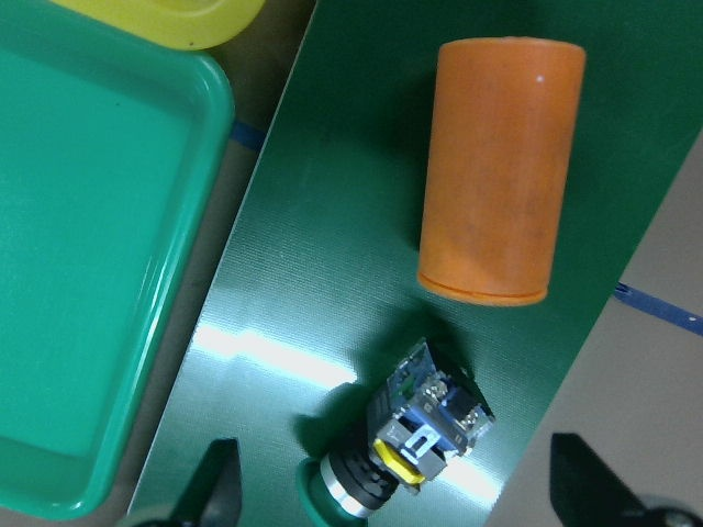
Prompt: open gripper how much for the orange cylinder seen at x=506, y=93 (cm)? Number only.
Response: 4.3

